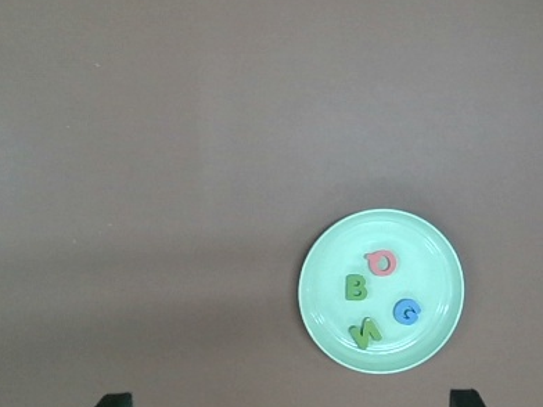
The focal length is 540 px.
The breadth of the green plate at pixel [381, 278] is about 198mm.
